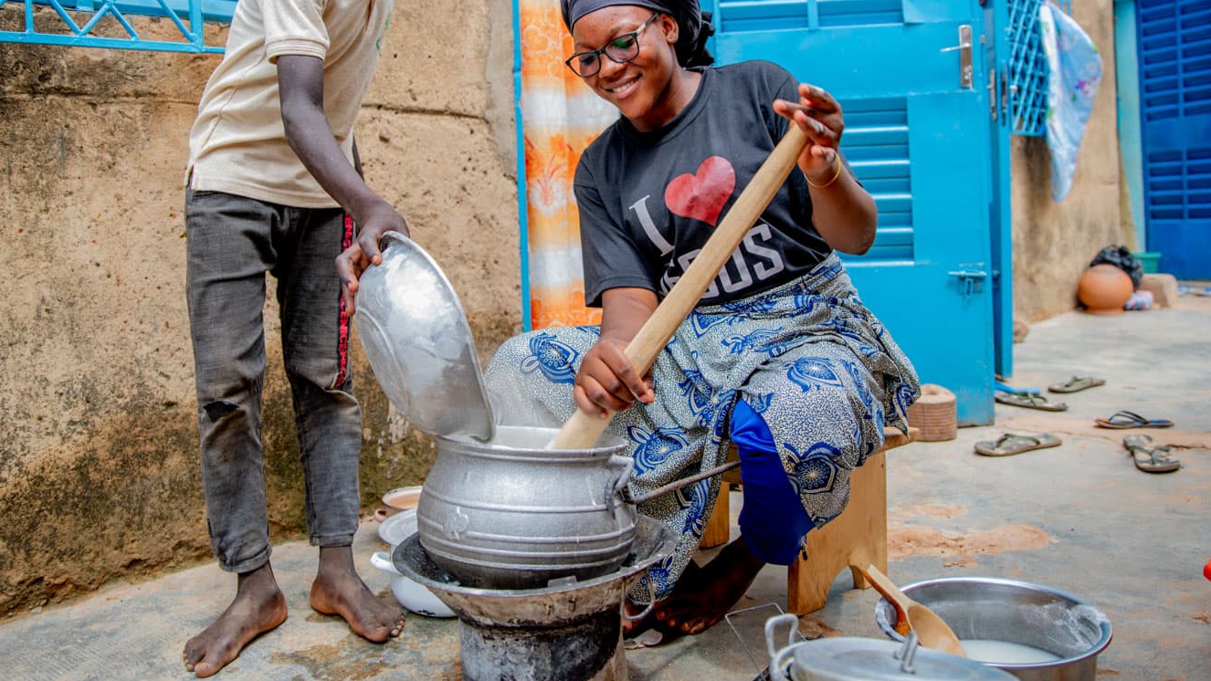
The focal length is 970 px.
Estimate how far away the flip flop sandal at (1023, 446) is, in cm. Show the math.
Endpoints: (973, 449), (1060, 438)
Actual span ≈ 34.4 cm
Span in the image = √((1060 − 973)² + (449 − 438)²) = 88 px
Distance from the camera = focal length × actual span ÷ span in the image = 970 × 34.4 ÷ 88 = 379.2 cm
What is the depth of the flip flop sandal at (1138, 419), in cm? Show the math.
Endpoints: (1094, 422), (1172, 421)
Actual span ≈ 32.9 cm
Span in the image = √((1172 − 1094)² + (422 − 421)²) = 78 px
Distance from the camera = focal length × actual span ÷ span in the image = 970 × 32.9 ÷ 78 = 409.1 cm
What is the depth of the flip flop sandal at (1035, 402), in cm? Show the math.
Endpoints: (994, 396), (1066, 405)
Actual span ≈ 34.6 cm
Span in the image = √((1066 − 994)² + (405 − 396)²) = 73 px
Distance from the camera = focal length × actual span ÷ span in the image = 970 × 34.6 ÷ 73 = 459.8 cm
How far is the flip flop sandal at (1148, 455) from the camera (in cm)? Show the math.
Endpoints: (1123, 438), (1180, 468)
Actual span ≈ 23.4 cm
Span in the image = √((1180 − 1123)² + (468 − 438)²) = 64 px
Distance from the camera = focal length × actual span ÷ span in the image = 970 × 23.4 ÷ 64 = 354.7 cm
